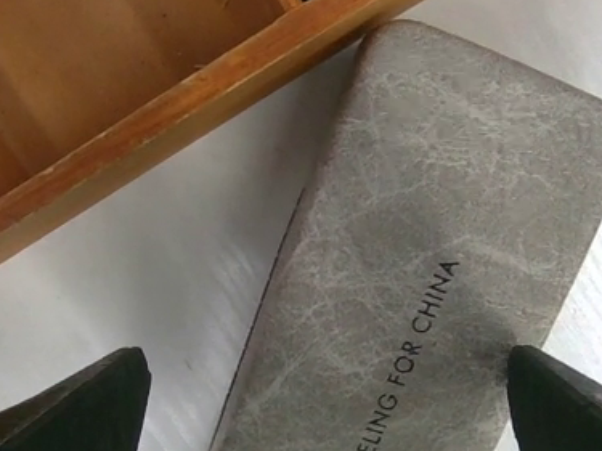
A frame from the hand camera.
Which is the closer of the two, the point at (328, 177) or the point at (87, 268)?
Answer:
The point at (328, 177)
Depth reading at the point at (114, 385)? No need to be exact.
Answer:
12 centimetres
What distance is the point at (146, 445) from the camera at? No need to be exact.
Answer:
19 centimetres
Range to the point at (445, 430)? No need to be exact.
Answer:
15 centimetres
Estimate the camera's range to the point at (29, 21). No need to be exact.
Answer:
17 centimetres
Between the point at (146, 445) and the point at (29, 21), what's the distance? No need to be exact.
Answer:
12 centimetres
